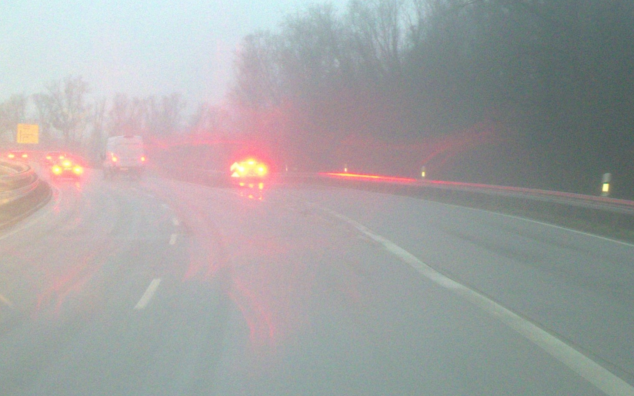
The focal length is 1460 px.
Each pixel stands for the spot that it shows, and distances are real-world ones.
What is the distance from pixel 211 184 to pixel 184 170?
156cm

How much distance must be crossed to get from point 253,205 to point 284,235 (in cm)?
217

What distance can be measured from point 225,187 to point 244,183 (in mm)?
998

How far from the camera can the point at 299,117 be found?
74.1m

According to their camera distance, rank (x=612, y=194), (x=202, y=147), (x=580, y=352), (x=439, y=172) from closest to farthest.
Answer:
(x=580, y=352)
(x=612, y=194)
(x=439, y=172)
(x=202, y=147)

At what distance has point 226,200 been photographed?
74.1m

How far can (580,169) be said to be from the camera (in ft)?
111

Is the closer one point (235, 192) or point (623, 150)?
point (623, 150)

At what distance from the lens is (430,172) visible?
6100 centimetres

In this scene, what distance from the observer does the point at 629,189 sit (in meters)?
33.4

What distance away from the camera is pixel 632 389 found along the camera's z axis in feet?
32.7

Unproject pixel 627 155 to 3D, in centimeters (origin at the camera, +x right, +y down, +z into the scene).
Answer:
(720, -99, 3366)

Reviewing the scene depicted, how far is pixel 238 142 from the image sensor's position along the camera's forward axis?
74.0 metres

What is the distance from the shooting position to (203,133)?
73.9 m

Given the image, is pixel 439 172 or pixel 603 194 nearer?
pixel 603 194

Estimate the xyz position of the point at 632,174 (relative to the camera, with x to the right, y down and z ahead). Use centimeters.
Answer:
(729, -54, 3353)

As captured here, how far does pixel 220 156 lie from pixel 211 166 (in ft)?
2.11

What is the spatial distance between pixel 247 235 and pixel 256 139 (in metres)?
4.89

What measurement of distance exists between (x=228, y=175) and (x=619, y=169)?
4209 centimetres

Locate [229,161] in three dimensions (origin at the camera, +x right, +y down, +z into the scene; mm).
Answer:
(-4428, -1853, 73977)

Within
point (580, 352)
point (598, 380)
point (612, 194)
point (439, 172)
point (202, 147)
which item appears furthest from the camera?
point (202, 147)

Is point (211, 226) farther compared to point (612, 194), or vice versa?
point (211, 226)

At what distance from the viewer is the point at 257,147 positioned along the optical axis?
74121 millimetres
